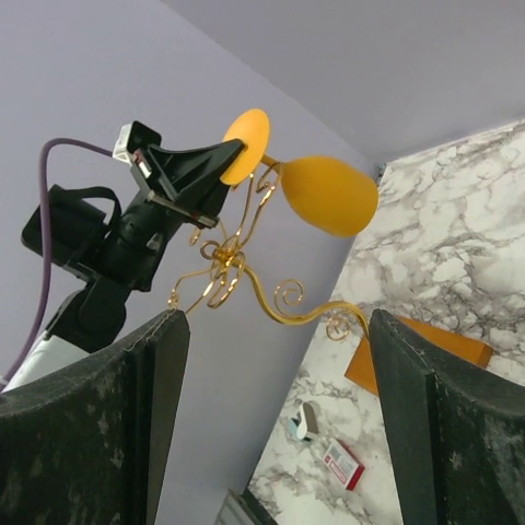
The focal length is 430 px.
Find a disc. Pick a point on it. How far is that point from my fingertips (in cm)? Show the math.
Where the fingertips would meet: at (276, 321), depth ≈ 14.9 cm
Disc: at (249, 128), depth ≈ 39.9 cm
Ahead = object depth − fingertip depth = 39.9 − 14.9 = 25.0 cm
Right of the fingertips ≈ -3.5 cm
Down from the fingertips ≈ -14.7 cm
Straight-line distance = √(ahead² + right² + down²) = √(25.0² + (-3.5)² + (-14.7)²) = 29.2 cm
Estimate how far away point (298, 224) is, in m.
0.877
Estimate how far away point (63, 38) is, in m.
0.671
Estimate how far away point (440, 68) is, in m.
0.644
